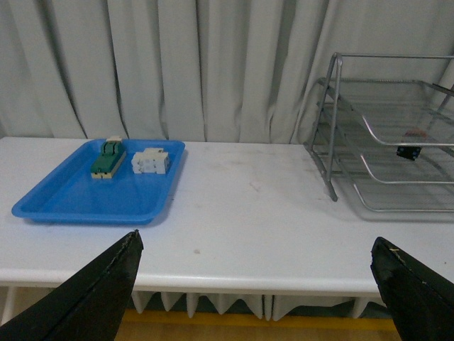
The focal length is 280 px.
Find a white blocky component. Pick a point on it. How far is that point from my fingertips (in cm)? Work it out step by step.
Where the fingertips would meet: at (251, 234), depth ≈ 10.2 cm
White blocky component: at (152, 160), depth ≈ 63.6 cm
Forward = object depth − fingertip depth = 63.6 − 10.2 = 53.4 cm
Right of the fingertips ≈ -17.6 cm
Down from the fingertips ≈ -5.4 cm
Straight-line distance = √(forward² + right² + down²) = √(53.4² + (-17.6)² + (-5.4)²) = 56.5 cm
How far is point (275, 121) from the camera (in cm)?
76.4
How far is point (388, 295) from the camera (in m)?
0.090
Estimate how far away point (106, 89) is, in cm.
71.8
